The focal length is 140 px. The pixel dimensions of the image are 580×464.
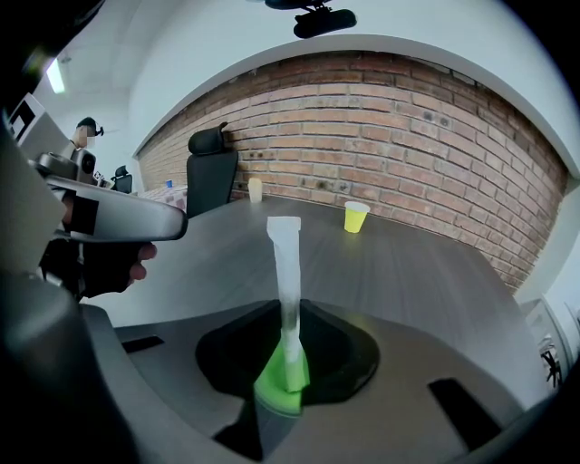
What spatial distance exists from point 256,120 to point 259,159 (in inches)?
7.53

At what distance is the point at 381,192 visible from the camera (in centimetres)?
45.8

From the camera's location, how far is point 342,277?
236mm

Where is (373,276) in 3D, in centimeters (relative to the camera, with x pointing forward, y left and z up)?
(23.4, -16.1, -8.4)

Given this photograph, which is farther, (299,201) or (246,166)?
(246,166)

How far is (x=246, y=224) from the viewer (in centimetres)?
40.8

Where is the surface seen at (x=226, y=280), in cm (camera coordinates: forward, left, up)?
(22.3, 11.3, -8.4)

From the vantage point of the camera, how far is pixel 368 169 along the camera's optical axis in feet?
1.46

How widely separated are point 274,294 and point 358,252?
0.704ft

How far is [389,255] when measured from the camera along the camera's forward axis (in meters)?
0.29

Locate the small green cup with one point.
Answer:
[279, 385]

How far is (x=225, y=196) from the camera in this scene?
0.62 m

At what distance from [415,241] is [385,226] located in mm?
114

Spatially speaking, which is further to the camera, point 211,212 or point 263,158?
point 263,158

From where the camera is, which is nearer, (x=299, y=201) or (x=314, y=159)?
(x=314, y=159)

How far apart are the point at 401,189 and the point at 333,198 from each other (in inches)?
10.48

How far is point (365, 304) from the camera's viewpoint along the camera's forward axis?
0.608 ft

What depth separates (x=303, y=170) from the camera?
0.57 m

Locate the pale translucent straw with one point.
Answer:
[286,264]
